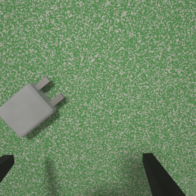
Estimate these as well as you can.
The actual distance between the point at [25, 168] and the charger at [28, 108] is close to 3 inches.
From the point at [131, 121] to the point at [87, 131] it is 2 inches.
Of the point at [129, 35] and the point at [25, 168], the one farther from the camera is the point at [25, 168].
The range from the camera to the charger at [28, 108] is 7 inches.
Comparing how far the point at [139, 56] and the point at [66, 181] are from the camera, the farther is the point at [66, 181].
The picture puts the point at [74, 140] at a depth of 8 inches.
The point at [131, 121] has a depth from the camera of 7 inches.
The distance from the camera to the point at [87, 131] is 8 inches.
